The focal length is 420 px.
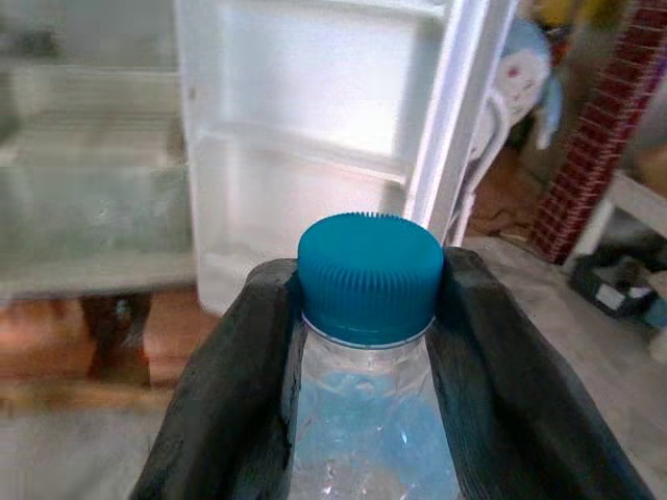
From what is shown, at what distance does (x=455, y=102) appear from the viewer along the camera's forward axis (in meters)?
0.456

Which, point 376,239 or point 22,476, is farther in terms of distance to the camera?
point 22,476

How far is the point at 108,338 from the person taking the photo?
1022 millimetres

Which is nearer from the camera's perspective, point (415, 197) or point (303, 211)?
point (415, 197)

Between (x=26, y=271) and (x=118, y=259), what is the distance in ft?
0.575

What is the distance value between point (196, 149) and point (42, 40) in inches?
18.63

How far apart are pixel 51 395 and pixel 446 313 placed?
3.310ft

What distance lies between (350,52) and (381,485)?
53.0cm

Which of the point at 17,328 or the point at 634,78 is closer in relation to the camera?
the point at 17,328

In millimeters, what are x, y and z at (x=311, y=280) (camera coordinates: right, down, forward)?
(-5, 7, 81)

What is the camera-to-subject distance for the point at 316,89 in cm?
57.6

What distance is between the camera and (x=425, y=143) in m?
0.502

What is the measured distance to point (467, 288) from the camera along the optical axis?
74mm

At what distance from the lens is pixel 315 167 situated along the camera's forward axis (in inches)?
24.22

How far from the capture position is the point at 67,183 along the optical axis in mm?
819

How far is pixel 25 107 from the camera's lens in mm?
919

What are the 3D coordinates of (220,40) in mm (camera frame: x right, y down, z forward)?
(-158, -285, 580)
